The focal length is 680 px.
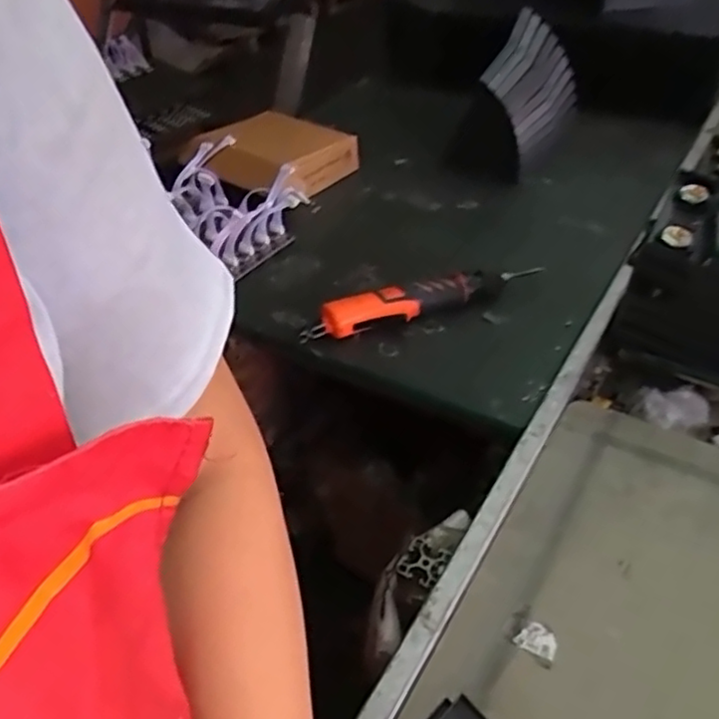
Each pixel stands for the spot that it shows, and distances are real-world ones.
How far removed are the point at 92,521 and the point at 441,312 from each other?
0.659 m

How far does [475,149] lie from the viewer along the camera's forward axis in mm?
1106

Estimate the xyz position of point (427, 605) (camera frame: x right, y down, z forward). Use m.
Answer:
(0.054, 0.196, 0.541)

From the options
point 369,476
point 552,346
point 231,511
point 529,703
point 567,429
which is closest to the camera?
point 231,511

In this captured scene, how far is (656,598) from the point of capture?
0.538 m

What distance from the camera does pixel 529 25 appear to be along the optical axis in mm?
1133

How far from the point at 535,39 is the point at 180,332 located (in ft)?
3.549

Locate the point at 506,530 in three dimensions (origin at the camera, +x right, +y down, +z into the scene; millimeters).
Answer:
(129, 150, 595)

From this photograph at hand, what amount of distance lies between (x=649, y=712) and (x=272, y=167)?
0.872m

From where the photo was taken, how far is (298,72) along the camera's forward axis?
130.1 cm

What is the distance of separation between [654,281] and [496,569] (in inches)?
12.86

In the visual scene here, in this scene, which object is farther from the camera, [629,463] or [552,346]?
[552,346]

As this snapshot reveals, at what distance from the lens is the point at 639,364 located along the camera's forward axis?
2.459ft

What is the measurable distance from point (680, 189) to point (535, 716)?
1.713 feet

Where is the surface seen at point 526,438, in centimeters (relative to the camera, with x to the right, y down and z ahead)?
(16.1, 7.7, 65.7)

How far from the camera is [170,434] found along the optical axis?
0.191 m

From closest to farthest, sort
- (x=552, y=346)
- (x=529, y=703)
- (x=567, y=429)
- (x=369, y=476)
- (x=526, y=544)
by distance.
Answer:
1. (x=529, y=703)
2. (x=526, y=544)
3. (x=567, y=429)
4. (x=552, y=346)
5. (x=369, y=476)

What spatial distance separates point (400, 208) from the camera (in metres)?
1.028

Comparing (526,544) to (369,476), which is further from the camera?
(369,476)

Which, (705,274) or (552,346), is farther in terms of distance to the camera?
(552,346)

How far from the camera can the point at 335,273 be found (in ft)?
3.095

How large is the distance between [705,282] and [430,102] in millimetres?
770

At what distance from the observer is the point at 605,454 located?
2.127ft
